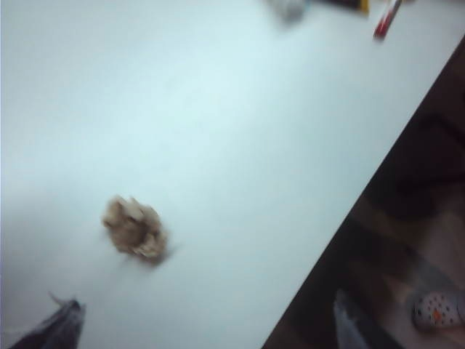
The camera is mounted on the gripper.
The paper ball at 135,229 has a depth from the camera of 292 mm.
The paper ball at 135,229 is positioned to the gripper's left.
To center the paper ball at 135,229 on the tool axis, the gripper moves 83 mm left and 104 mm down.
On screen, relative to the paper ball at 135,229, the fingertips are lower.
